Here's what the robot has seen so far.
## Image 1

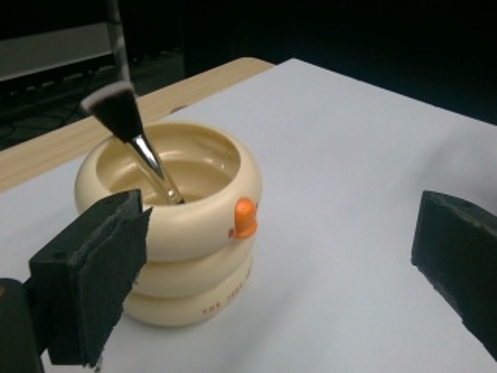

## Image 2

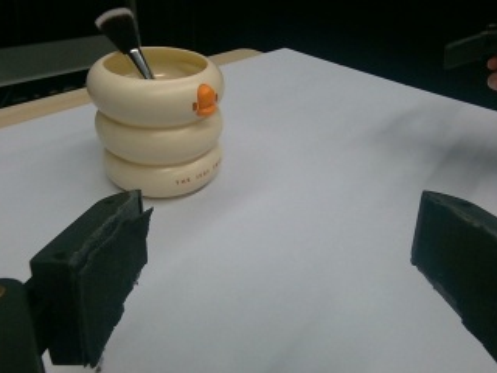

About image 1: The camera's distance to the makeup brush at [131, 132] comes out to 19 cm.
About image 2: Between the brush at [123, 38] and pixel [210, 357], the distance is 24 cm.
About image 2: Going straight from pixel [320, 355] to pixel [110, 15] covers 28 cm.
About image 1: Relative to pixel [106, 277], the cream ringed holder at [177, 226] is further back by 9 cm.
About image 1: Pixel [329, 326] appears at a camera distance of 23 cm.
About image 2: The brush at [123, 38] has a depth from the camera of 26 cm.
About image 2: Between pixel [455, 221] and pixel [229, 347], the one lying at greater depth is pixel [229, 347].
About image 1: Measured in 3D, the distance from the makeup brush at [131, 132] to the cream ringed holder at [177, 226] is 7 cm.
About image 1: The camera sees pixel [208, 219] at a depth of 16 cm.
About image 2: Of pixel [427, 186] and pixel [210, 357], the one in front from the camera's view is pixel [210, 357].
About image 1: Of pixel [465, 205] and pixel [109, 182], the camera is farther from pixel [109, 182].
